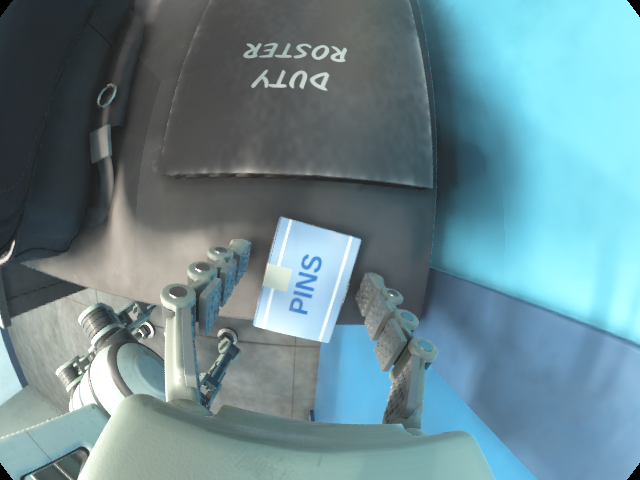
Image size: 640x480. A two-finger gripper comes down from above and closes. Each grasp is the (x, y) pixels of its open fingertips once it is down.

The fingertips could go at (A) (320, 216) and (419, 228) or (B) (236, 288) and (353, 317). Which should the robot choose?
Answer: B

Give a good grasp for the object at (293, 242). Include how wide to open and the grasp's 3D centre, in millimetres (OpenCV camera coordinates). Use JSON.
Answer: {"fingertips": [[254, 261], [353, 286]], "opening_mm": 73, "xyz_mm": [-11, 24, 164]}

